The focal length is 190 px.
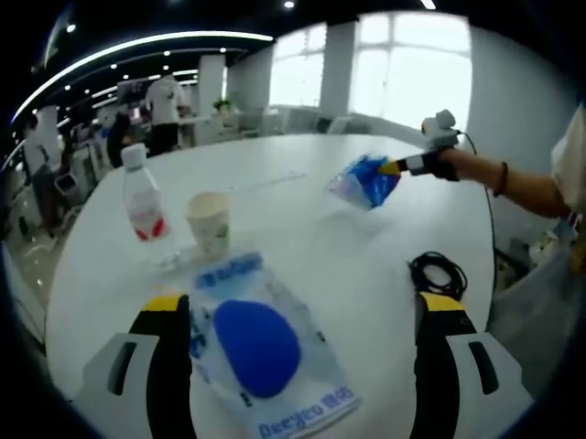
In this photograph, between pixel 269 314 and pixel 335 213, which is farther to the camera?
pixel 335 213

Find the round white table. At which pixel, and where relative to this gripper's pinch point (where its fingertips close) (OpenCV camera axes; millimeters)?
(302, 206), offset (6, -68, 285)

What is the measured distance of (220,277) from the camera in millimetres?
202

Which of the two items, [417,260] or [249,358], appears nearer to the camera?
[249,358]

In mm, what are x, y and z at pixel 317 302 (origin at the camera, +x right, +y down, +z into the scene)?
(20, 105, 216)

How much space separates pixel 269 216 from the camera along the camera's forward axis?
1.197 feet

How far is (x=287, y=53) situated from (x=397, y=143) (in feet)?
10.69

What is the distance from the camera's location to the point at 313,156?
744 millimetres

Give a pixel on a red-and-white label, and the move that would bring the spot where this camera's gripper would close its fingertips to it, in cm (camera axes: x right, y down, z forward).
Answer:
(142, 197), offset (-17.5, -7.0, 3.9)

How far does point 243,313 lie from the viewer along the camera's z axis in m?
0.18

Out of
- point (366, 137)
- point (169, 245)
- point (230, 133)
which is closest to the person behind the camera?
point (169, 245)

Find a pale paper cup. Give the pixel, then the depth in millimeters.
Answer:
[211,222], 224 millimeters

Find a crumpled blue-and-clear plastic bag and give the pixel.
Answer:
(364, 181)

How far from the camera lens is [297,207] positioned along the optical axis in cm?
40.1

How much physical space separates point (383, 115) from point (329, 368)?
2.72 m

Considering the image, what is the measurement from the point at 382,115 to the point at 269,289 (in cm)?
266.5

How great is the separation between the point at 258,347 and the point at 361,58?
314.4 centimetres

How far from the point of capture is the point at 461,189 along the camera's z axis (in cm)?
66.7

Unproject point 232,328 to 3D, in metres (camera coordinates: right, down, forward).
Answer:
(-0.069, 0.114, 0.161)

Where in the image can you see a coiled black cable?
(439, 275)

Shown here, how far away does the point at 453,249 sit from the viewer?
0.31 meters

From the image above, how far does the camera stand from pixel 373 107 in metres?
2.24
